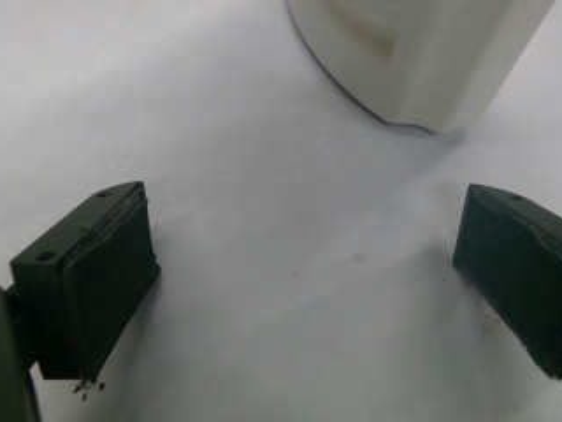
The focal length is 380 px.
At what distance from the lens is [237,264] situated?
0.102 metres

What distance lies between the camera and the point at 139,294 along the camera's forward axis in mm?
85

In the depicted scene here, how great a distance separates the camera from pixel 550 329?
2.56 inches

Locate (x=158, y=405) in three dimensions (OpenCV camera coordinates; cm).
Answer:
(-2.8, 4.5, 8.8)

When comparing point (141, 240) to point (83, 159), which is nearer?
point (141, 240)

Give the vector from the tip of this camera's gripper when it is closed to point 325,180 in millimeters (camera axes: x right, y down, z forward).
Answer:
(3, -11, 2)

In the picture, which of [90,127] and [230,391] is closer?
[230,391]

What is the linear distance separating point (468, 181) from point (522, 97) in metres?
0.042

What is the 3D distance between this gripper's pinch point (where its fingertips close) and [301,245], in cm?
1.1

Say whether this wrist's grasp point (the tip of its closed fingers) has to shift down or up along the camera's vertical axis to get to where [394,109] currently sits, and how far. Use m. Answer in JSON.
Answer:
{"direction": "up", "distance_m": 0.032}

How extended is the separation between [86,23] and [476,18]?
129 millimetres

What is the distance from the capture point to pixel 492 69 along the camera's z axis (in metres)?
0.097

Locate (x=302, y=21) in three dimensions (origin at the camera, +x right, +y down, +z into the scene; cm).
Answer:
(0.8, -6.5, 13.1)

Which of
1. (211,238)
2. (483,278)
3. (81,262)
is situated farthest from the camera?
(211,238)

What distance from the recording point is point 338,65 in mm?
122

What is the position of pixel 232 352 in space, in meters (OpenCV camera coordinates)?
(-0.012, 0.035, 0.093)

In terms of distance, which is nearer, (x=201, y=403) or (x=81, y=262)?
(x=81, y=262)

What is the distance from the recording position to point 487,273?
8.2 cm

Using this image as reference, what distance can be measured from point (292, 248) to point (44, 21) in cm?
12.4

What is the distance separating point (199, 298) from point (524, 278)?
0.239ft

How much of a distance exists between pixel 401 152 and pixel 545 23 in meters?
0.086

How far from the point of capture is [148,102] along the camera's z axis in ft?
0.406

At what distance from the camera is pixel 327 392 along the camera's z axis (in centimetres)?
9.0

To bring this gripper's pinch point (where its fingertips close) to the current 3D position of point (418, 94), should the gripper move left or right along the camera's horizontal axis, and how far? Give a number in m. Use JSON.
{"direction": "right", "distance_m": 0.028}

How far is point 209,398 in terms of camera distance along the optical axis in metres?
0.089

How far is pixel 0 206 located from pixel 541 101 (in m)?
0.173

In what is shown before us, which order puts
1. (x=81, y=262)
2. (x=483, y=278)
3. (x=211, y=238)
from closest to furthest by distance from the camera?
(x=81, y=262) < (x=483, y=278) < (x=211, y=238)
